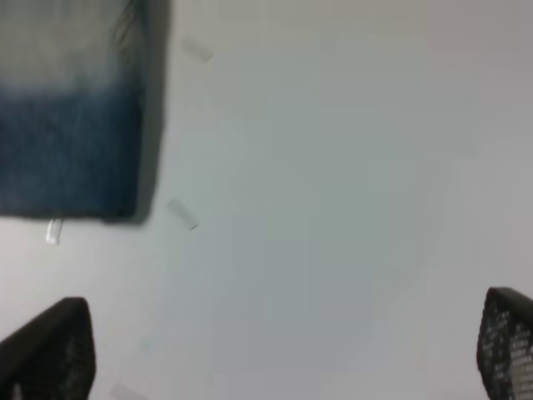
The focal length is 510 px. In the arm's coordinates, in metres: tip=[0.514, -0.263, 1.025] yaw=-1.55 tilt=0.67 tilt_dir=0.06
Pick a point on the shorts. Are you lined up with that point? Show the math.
Shorts: pixel (67, 109)
Spot straight below the gripper: (269, 339)
Gap right in the image ≈ -0.149 m
Gap up in the image ≈ 0.164 m
Image right, in the arm's axes = (cos(yaw), sin(yaw)) = (cos(-1.55), sin(-1.55)) = (0.021, -1.000)
Image up, in the arm's axes = (-sin(yaw), cos(yaw)) = (1.000, 0.021)
Move = gap right · image right + gap up · image up = -0.149 · (0.021, -1.000) + 0.164 · (1.000, 0.021) = (0.161, 0.152) m
New position = tip + move = (0.514, -0.263) + (0.161, 0.152) = (0.675, -0.111) m
Distance to move = √(0.161² + 0.152²) = 0.221 m
Lined up (within 0.02 m)? 0.221 ≥ 0.02, so no
